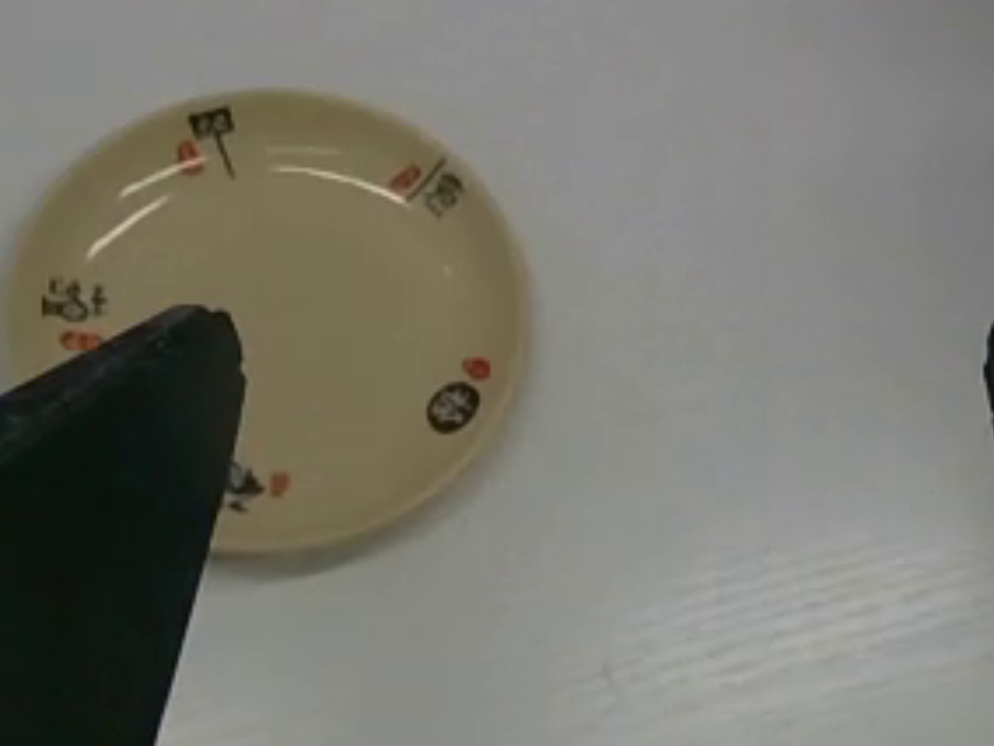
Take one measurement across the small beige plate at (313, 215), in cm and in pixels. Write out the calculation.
Real size: about 14.8 cm
Edge pixels: (102, 149), (463, 464)
Size in the image = sqrt((463 - 102)^2 + (464 - 149)^2) = 479 px
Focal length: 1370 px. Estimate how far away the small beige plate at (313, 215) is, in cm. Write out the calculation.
Depth = focal length * real size / size in the image = 1370 * 14.8 / 479 = 42.3 cm
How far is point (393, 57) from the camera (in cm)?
47.6
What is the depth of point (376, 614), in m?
0.378
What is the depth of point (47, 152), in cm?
42.6
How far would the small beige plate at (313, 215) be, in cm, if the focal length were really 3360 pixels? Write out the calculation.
Depth = focal length * real size / size in the image = 3360 * 14.8 / 479 = 103.8 cm
